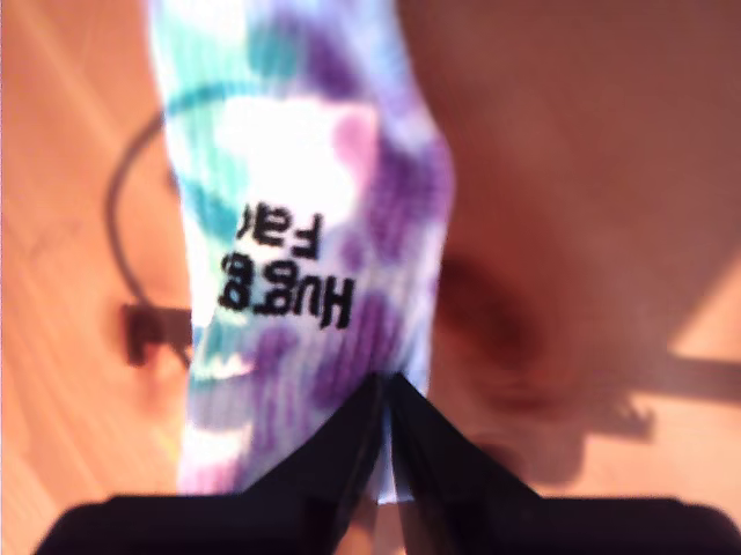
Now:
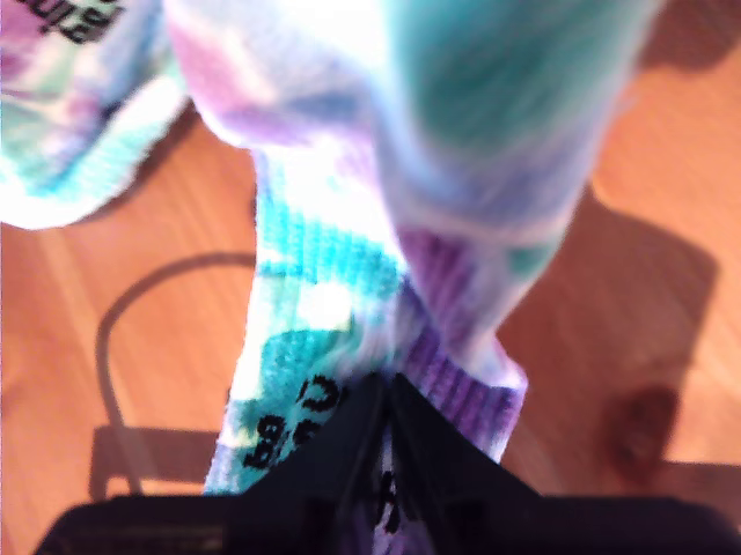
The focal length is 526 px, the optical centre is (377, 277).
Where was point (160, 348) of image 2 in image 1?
out of view
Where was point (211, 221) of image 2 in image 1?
out of view
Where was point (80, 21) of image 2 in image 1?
out of view
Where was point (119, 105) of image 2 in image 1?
out of view
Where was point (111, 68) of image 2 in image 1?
out of view
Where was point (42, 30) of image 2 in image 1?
out of view
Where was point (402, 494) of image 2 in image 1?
on the gripper
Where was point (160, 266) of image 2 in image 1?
out of view
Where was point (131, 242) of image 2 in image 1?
out of view
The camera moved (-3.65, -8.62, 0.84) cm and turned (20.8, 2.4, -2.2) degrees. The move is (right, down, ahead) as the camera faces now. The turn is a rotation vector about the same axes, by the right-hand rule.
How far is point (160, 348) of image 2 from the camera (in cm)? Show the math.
In image 1: out of view, so can't triangulate
Depth ~ 15.0 cm
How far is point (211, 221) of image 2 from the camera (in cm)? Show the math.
In image 1: out of view, so can't triangulate
Depth ~ 15.4 cm
